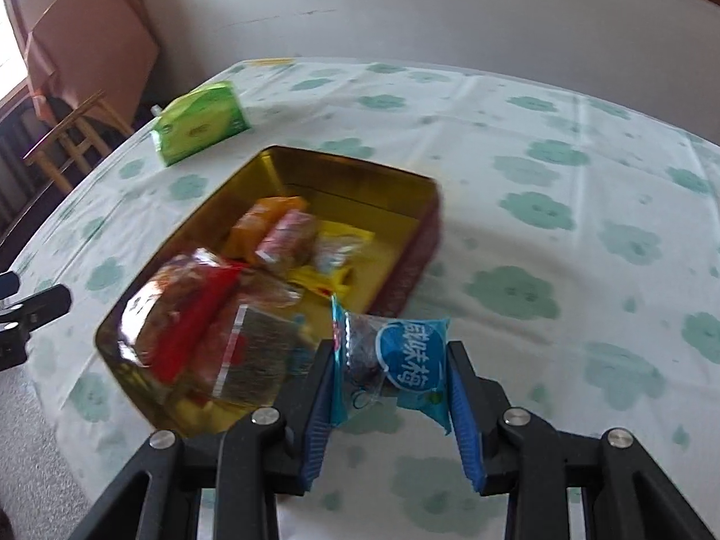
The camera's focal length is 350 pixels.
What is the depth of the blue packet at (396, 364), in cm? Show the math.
Physical span ≈ 3.5 cm
Edge pixels: (335, 364), (446, 365)
Apparent span = √((446 − 335)² + (365 − 364)²) = 111 px
Depth = focal length × physical span ÷ apparent span = 350 × 3.5 ÷ 111 = 11.0 cm
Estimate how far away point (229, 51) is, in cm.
147.3
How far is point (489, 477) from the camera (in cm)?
6.2
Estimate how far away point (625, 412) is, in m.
0.171
